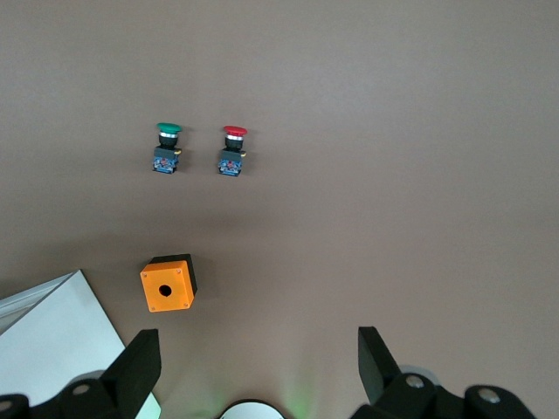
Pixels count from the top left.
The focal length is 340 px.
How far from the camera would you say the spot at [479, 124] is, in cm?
About 56.4 centimeters.
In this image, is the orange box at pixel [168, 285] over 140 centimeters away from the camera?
No.
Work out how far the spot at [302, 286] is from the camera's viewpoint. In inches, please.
About 25.3 inches.
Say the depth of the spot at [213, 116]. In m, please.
About 0.557 meters.
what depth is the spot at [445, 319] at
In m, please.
About 0.668 meters.
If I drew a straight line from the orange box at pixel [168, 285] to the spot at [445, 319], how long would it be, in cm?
About 53.5 centimeters.
